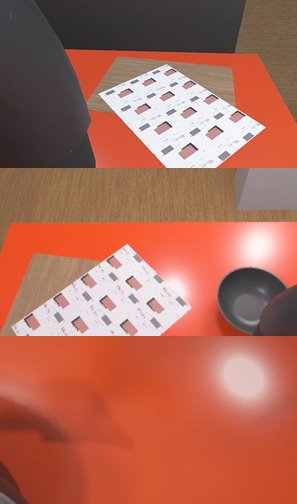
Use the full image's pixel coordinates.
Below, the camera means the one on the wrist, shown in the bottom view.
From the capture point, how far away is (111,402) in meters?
0.165

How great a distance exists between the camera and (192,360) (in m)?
0.162

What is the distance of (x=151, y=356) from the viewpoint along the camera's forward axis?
15.7cm

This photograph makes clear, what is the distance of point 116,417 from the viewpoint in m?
0.170

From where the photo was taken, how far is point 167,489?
0.203 metres

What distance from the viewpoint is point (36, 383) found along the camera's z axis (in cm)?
15.1

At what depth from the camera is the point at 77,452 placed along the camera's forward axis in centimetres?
17.6
